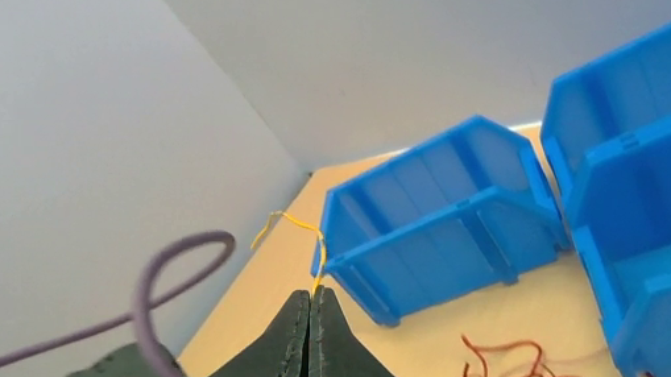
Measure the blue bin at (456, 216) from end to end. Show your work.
True span ≈ 23.7 cm
Edge pixels: (336, 279), (543, 174)
Span in pixels = √((543 − 336)² + (279 − 174)²) = 232 px
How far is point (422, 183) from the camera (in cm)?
61.9
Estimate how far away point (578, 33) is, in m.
0.573
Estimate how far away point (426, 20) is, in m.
0.656
